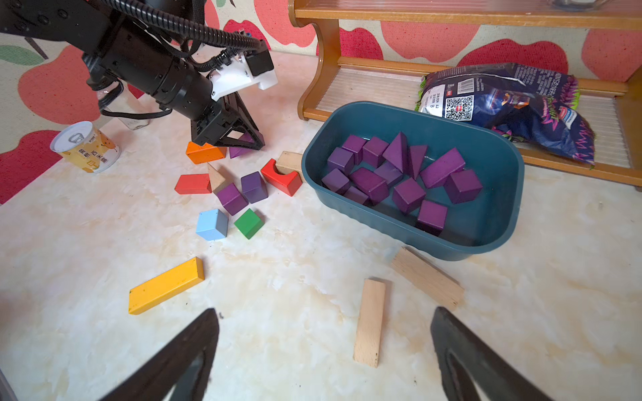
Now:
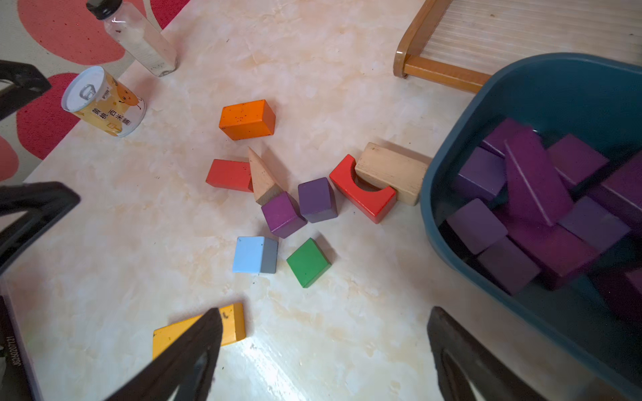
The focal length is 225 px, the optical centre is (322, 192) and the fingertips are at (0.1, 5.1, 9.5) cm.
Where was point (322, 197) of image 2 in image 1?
[256, 181]
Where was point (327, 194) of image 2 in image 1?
[259, 180]
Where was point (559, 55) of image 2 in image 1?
[358, 102]
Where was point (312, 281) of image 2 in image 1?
[251, 234]
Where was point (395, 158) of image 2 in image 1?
[298, 156]
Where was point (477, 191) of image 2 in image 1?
[336, 166]
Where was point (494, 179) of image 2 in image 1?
[343, 160]
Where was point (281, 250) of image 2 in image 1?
[230, 223]
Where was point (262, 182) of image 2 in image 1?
[217, 179]
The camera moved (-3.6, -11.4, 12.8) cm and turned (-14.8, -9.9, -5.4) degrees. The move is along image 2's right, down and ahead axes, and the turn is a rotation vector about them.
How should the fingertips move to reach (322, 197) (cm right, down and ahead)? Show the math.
Same point in image 1: (256, 181)
Lens distortion: small
With the camera's turn undone = (256, 181) rotated by (14.8, 9.9, 5.4) degrees = (299, 117)
Disparity in y = 117 - 197 = -80 px
Pixels from centre = 117 - 192 = -75 px
Depth = (focal length · move down - pixels from centre · move ahead) / disparity = (225 · (-11.4) - (-75) · 12.8) / (-80) = (-2565 - (-960)) / (-80) = -1605 / (-80) = 20.1 cm
Right of the camera = (x - centre x) · depth / focal length = (322 - 322) · 20.1 / 225 = 0.0 cm
Down from the camera = (y - centre y) · depth / focal length = (197 - 192) · 20.1 / 225 = 0.4 cm
From the fingertips = (right, down, depth) - fingertips = (0.0, 0.4, 20.1) - (0.1, 5.1, 9.5) = (-0.1, -4.7, 10.6) cm
Would the fingertips close on that exact spot? no
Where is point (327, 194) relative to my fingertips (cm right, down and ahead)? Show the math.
Same point in image 1: (259, 180)
Lens distortion: small
With the camera's turn undone = (259, 180) rotated by (14.8, 9.9, 5.4) degrees = (302, 117)
Disparity in y = 117 - 194 = -77 px
Pixels from centre = 117 - 192 = -75 px
Depth = (focal length · move down - pixels from centre · move ahead) / disparity = (225 · (-11.4) - (-75) · 12.8) / (-77) = (-2565 - (-960)) / (-77) = -1605 / (-77) = 20.8 cm
Right of the camera = (x - centre x) · depth / focal length = (327 - 322) · 20.8 / 225 = 0.5 cm
Down from the camera = (y - centre y) · depth / focal length = (194 - 192) · 20.8 / 225 = 0.2 cm
From the fingertips = (right, down, depth) - fingertips = (0.5, 0.2, 20.8) - (0.1, 5.1, 9.5) = (0.4, -4.9, 11.3) cm
Would the fingertips close on that exact spot? no
